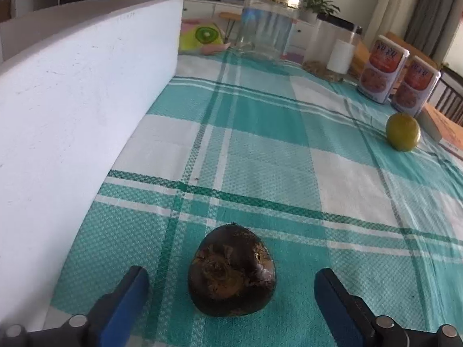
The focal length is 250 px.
Query: Starting above the dark brown round fruit at (232,270), does the gripper need to move right in the image to reach the yellow-green citrus fruit at (402,130)?
Result: Yes.
Query: If the yellow-green citrus fruit at (402,130) were pushed toward the left edge of the photo, would it get horizontally farther from the dark brown round fruit at (232,270)?
Result: No.
Query: If the camera wanted to lean toward the white board at (31,138), which way would it lean, right or left?
Result: Left.
